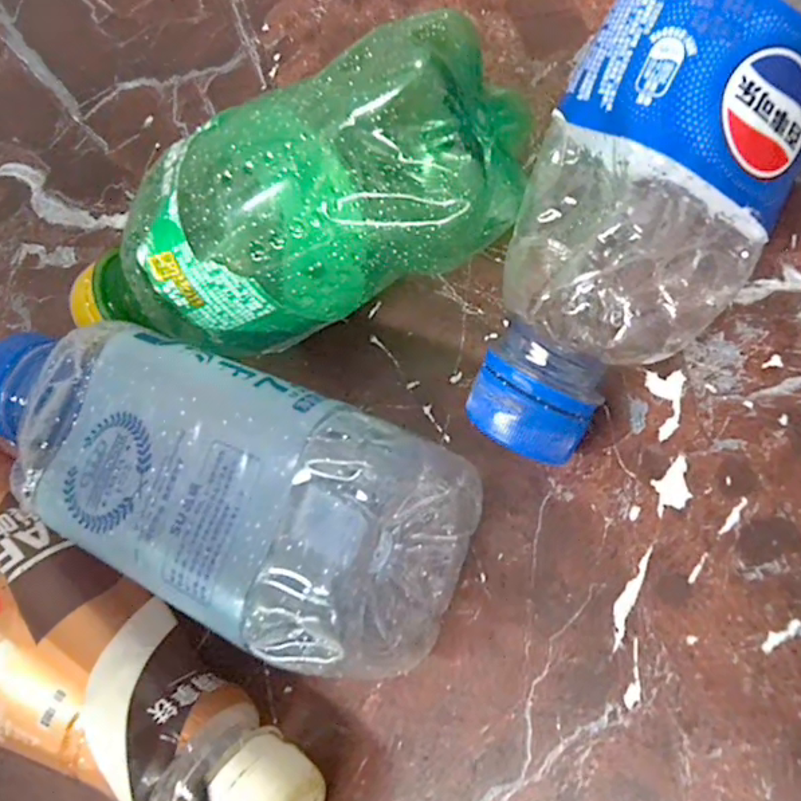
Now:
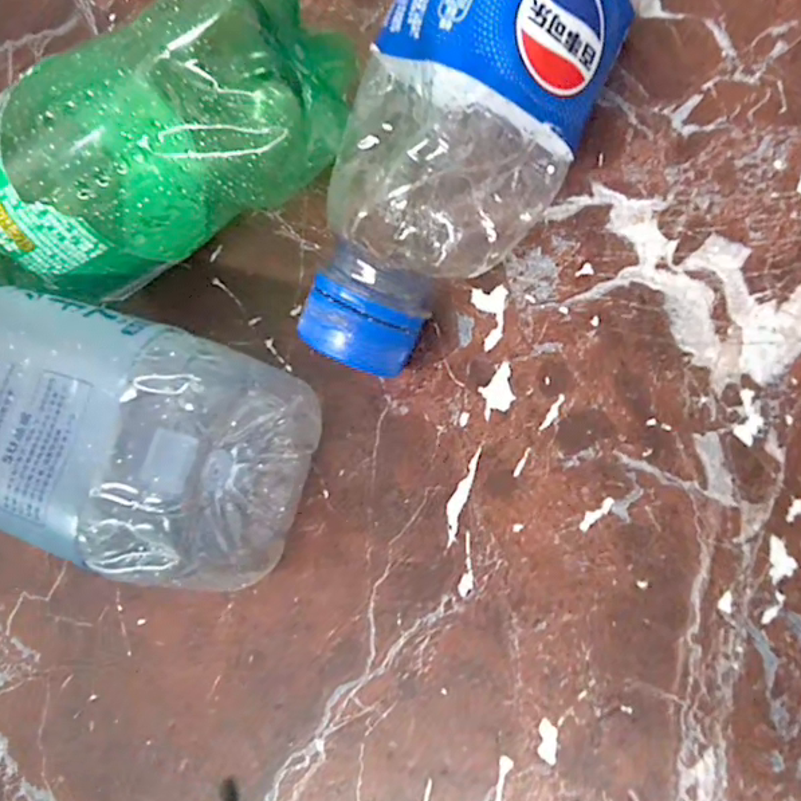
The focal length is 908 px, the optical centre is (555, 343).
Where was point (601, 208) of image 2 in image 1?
[793, 295]
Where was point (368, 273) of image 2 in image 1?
[540, 354]
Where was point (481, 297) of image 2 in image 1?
[656, 381]
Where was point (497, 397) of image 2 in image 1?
[671, 493]
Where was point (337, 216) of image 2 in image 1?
[514, 294]
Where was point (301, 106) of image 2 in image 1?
[483, 177]
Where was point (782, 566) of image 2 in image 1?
out of view
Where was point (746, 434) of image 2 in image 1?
out of view
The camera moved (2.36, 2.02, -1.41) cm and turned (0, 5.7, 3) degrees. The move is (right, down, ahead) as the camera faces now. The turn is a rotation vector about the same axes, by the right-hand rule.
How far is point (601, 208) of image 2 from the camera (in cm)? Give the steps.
Same point in image 1: (793, 295)
Lens distortion: small, but non-square pixels can throw off triangulation
Estimated depth ~ 24.6 cm
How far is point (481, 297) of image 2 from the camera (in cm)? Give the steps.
Same point in image 1: (656, 381)
Lens distortion: small
Corrected for the turn = (656, 381) rotated by (0, -5.7, -3) degrees = (567, 378)
Shift in x = 567 - 481 = 86 px
Pixels from centre = 567 - 555 = 12 px
Depth = (focal length * move right - pixels from centre * move ahead) / shift = (908 * 2.36 - 12 * (-1.41)) / 86 = (2142.88 - (-16.92)) / 86 = 2159.8 / 86 = 25.1 cm
